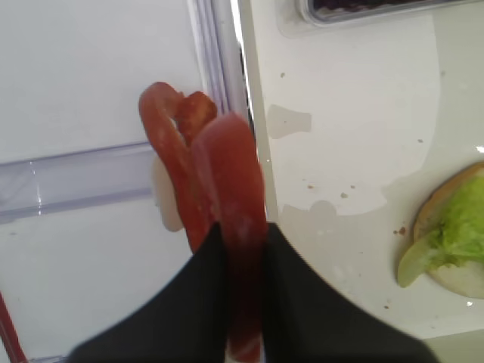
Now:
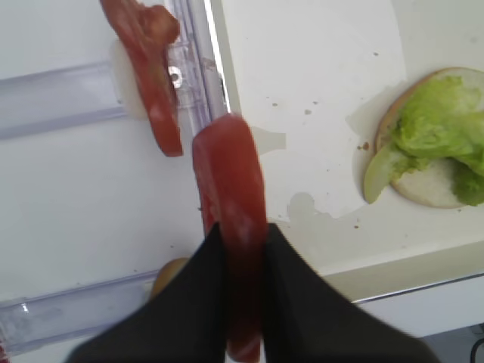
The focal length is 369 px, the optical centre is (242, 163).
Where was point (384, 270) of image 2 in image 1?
hidden
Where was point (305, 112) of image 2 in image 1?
[342, 195]
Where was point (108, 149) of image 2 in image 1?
[141, 224]
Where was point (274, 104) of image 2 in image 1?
[310, 187]
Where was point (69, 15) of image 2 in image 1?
[107, 98]
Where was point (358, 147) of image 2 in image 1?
[394, 232]
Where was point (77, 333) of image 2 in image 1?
out of view
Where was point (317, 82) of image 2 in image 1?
[355, 167]
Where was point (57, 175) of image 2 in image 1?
[91, 247]
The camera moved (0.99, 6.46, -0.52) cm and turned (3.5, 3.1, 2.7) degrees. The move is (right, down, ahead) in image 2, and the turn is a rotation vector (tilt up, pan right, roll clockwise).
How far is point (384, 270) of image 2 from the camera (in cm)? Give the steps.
Same point in image 1: hidden, so can't triangulate
Depth ≈ 26.1 cm
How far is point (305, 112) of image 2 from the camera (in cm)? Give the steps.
Same point in image 1: (342, 195)
Lens distortion: small
Without the rotation = (342, 195) rotated by (-3.5, -3.1, -2.7) degrees = (323, 213)
Parallax in y = 213 - 112 = 101 px
Pixels from centre = 213 - 163 = 50 px
Depth = (focal length · move down - pixels from centre · move ahead) / parallax = (369 · 6.46 - 50 · (-0.52)) / 101 = (2383.74 - (-26)) / 101 = 2409.74 / 101 = 23.9 cm
